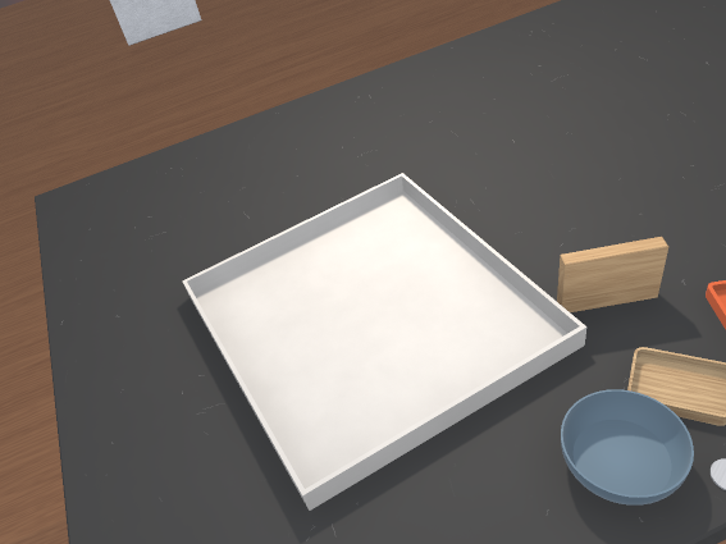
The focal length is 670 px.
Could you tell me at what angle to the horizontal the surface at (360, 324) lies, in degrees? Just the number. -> 0
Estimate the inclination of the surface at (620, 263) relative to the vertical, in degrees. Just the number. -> 0
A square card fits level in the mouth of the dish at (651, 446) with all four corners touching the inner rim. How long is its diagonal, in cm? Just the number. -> 8
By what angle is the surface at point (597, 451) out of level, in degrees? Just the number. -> 0
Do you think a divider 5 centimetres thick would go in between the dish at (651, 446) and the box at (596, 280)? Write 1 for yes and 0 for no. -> 1
